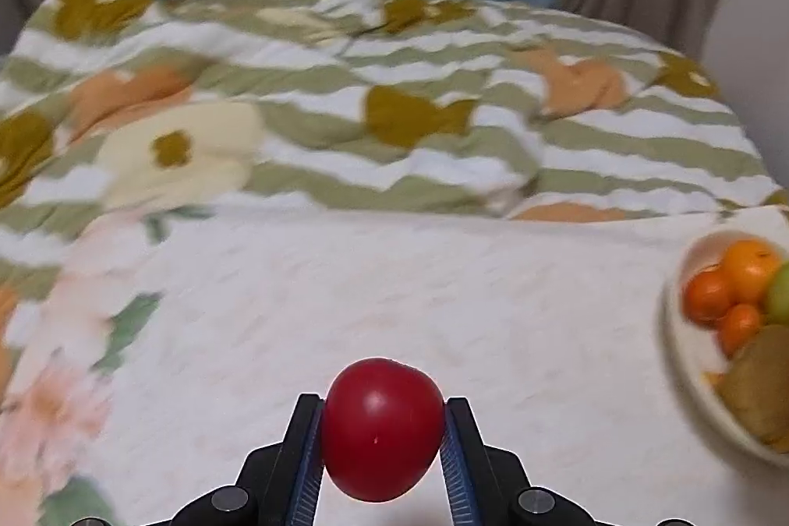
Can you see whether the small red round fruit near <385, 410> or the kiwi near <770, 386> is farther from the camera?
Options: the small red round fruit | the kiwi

the kiwi

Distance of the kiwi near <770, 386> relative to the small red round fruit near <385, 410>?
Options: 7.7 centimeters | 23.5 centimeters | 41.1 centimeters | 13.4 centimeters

23.5 centimeters

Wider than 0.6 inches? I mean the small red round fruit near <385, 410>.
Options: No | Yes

Yes

